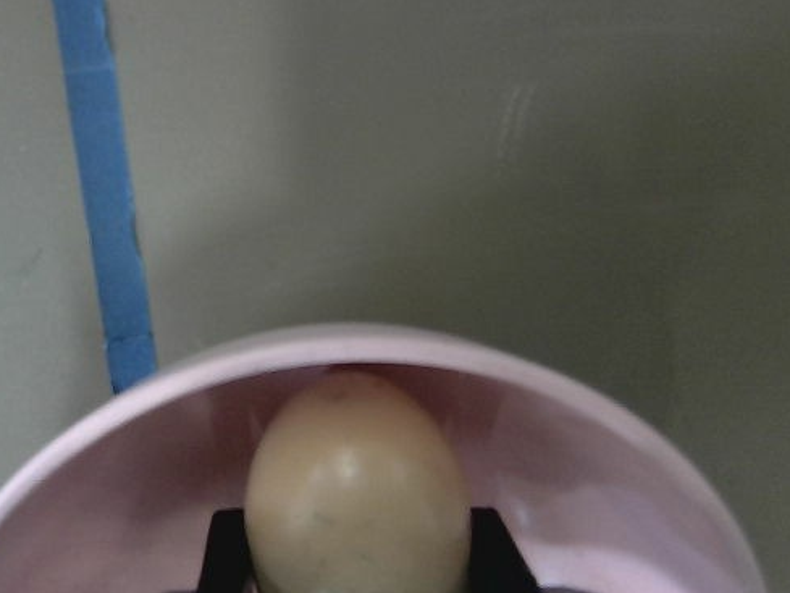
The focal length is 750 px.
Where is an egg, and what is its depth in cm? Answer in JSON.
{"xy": [357, 504], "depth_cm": 12.7}
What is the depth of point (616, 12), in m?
0.15
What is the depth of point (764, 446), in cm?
17.0
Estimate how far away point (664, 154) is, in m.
0.15
